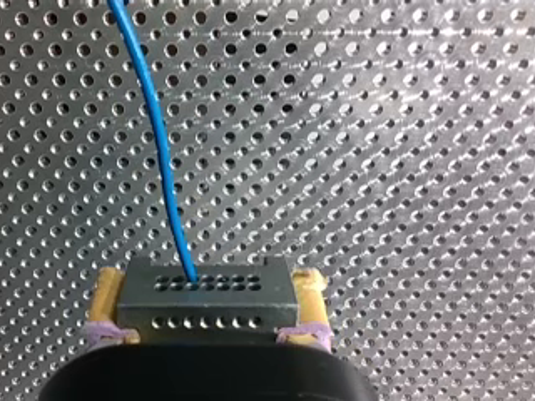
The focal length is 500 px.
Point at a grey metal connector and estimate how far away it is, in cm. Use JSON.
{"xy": [204, 296], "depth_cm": 11.2}
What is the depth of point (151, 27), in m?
0.34
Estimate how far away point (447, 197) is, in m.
0.37
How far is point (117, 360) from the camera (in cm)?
8.1
